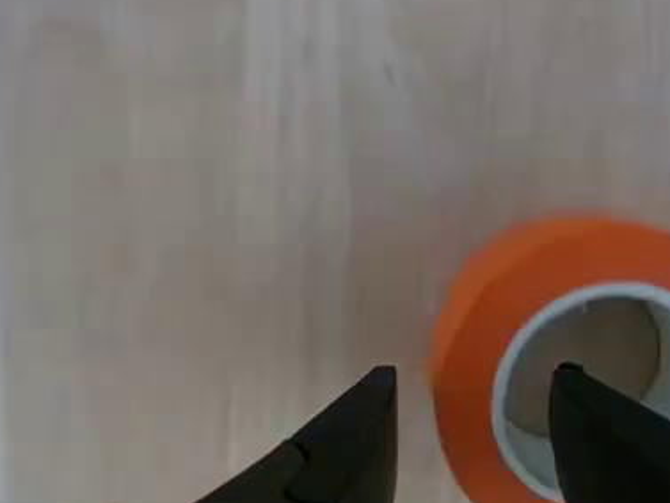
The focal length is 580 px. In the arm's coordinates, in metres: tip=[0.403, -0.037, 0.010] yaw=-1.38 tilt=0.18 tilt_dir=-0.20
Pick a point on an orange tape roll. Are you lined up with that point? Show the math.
Orange tape roll: pixel (567, 262)
Going straight down, the gripper lands at: (470, 384)
Gap right in the picture ≈ 0.013 m
Gap up in the picture ≈ 0.025 m
Picture right, in the arm's axes = (cos(yaw), sin(yaw)) = (cos(-1.38), sin(-1.38)) = (0.190, -0.982)
Picture up, in the arm's axes = (-sin(yaw), cos(yaw)) = (0.982, 0.190)
Move = gap right × picture right + gap up × picture up = 0.013 × (0.190, -0.982) + 0.025 × (0.982, 0.190) = (0.027, -0.008) m
Goal = tip + move = (0.403, -0.037) + (0.027, -0.008) = (0.430, -0.045) m
Length of the move = √(0.027² + (-0.008)²) = 0.028 m
Lined up (within 0.02 m)? 0.028 ≥ 0.02, so no
